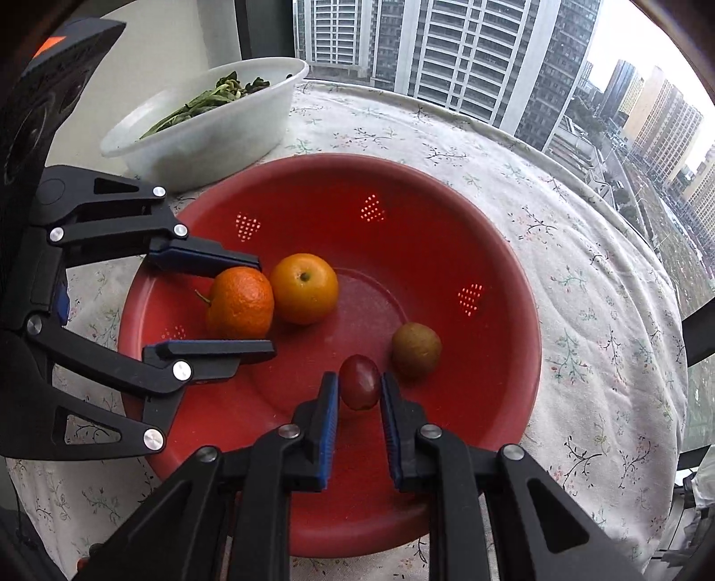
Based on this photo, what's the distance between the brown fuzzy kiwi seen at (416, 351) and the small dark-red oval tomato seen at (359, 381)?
36 millimeters
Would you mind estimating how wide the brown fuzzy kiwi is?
27 millimeters
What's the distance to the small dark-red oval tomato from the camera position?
117 millimeters
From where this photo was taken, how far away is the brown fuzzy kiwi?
135 millimeters
